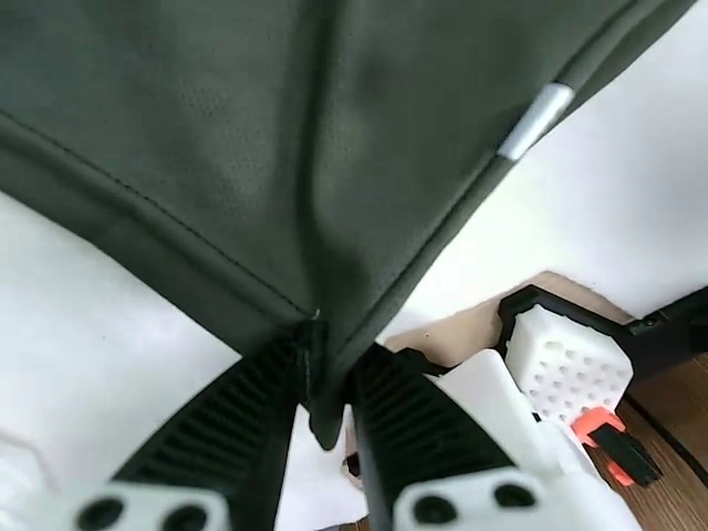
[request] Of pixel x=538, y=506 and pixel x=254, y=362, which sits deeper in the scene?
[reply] pixel x=254, y=362
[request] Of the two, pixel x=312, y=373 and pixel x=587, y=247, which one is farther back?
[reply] pixel x=587, y=247
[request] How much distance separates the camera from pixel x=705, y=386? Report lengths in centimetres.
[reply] about 23.5 cm
